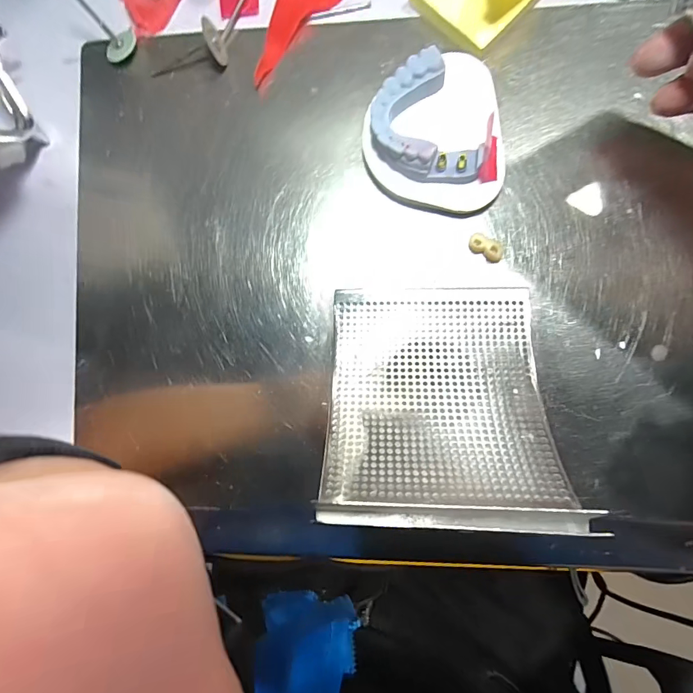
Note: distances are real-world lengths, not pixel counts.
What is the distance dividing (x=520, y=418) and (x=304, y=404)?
0.351 ft

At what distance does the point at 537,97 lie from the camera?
20.4 centimetres

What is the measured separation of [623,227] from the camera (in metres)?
0.199

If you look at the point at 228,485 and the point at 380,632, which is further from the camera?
the point at 380,632

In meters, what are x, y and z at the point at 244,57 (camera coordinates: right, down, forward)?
(-0.058, -0.162, 0.218)

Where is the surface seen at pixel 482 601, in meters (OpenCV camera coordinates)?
(0.131, 0.245, 0.374)

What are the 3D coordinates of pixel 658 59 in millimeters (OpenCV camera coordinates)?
(112, -104, 140)

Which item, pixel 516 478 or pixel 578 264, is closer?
pixel 516 478

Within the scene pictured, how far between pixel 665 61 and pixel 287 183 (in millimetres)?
165

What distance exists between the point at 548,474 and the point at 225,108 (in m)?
0.245

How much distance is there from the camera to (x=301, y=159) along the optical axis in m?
0.214

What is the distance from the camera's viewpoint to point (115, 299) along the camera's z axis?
223 millimetres

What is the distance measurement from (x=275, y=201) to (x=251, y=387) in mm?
103

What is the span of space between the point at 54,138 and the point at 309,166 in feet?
0.505

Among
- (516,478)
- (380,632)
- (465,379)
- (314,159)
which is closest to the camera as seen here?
(516,478)

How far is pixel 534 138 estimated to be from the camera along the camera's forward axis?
0.667 ft

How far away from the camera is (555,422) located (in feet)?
0.655

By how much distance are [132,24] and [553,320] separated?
0.286 meters

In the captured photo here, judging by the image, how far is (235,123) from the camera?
0.714ft

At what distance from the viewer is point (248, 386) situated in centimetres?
21.4

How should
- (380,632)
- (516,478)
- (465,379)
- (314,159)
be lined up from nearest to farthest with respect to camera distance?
(516,478), (465,379), (314,159), (380,632)

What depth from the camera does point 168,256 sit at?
21.8 cm

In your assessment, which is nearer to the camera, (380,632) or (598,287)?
(598,287)
